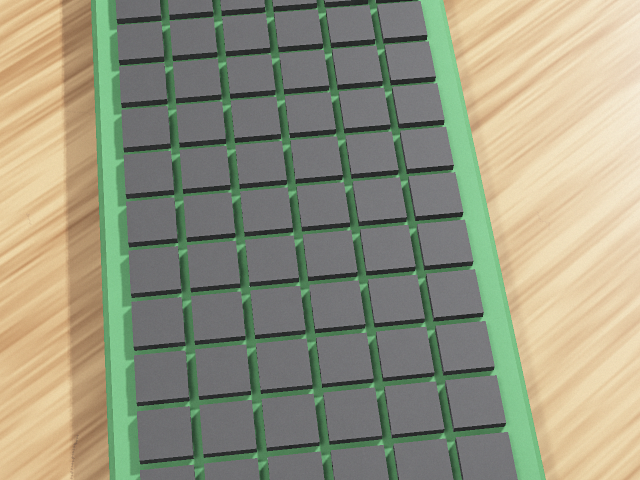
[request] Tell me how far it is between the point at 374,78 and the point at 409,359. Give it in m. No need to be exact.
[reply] Around 0.11 metres
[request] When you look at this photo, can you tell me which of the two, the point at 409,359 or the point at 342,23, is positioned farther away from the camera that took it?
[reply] The point at 342,23
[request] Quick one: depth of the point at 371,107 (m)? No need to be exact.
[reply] Around 0.47 metres
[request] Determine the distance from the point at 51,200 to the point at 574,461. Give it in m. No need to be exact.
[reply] Around 0.20 metres
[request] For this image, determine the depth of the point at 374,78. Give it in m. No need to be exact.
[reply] Around 0.48 metres
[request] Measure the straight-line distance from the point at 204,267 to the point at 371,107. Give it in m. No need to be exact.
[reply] Around 0.09 metres
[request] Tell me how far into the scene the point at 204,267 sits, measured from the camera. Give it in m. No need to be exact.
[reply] Around 0.44 metres
